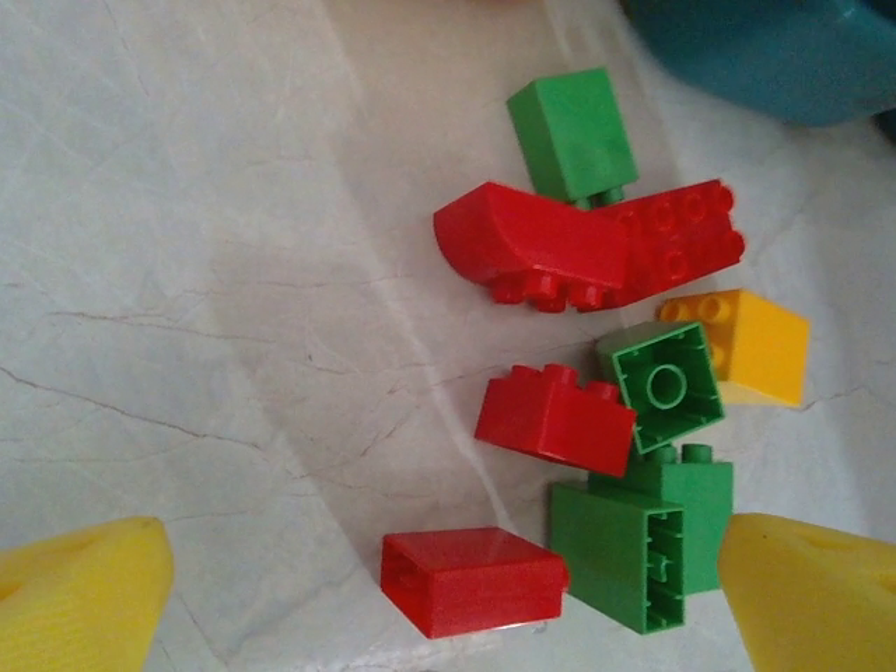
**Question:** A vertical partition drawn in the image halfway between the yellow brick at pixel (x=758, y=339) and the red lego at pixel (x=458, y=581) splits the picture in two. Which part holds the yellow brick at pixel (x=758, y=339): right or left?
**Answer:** Right.

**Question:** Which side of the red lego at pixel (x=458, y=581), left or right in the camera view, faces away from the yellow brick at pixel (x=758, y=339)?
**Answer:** Left.

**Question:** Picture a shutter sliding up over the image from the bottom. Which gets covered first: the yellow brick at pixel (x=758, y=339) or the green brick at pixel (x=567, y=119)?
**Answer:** The yellow brick.

